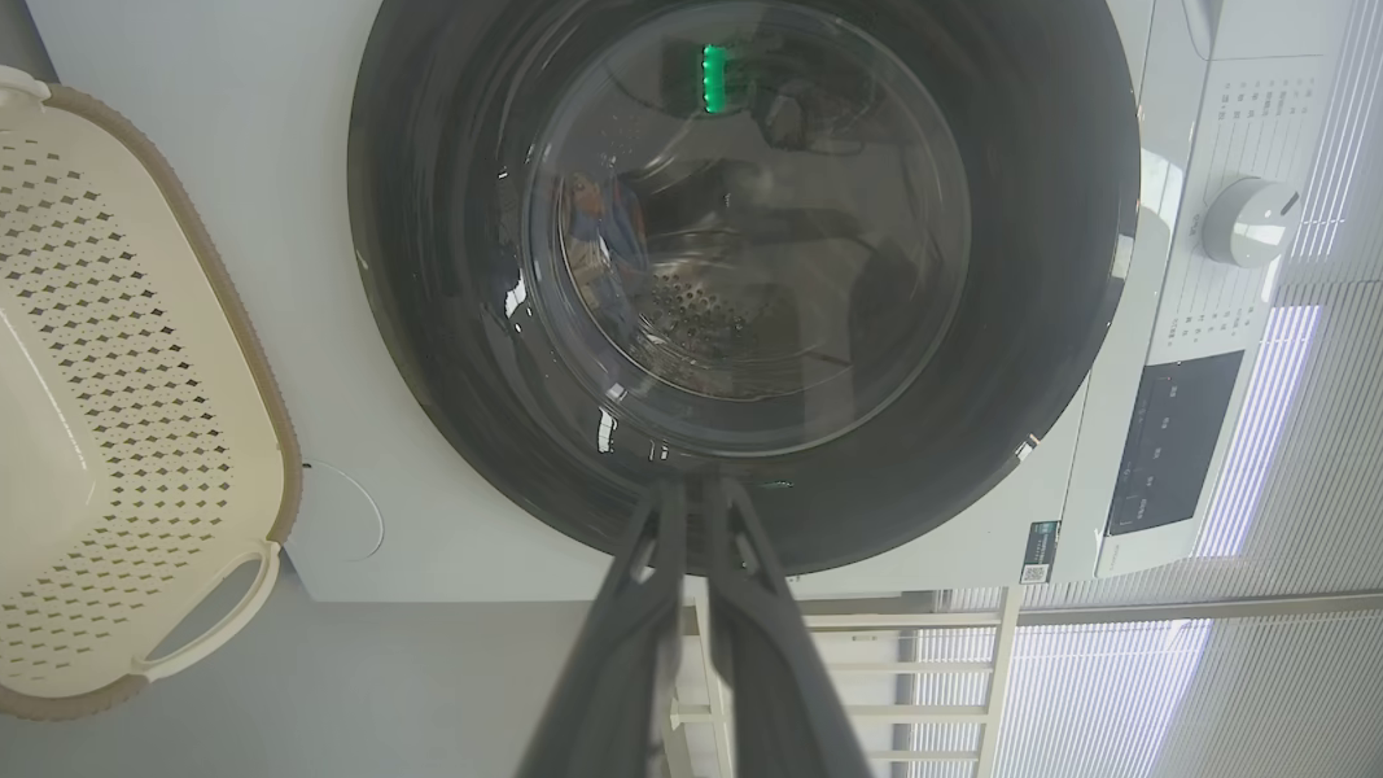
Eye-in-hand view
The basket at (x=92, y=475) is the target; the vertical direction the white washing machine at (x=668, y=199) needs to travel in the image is down.
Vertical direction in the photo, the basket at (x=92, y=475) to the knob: up.
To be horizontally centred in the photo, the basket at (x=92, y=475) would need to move right.
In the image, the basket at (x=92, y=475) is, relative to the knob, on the left.
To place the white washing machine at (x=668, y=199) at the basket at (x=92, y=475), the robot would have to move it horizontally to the left in the image.
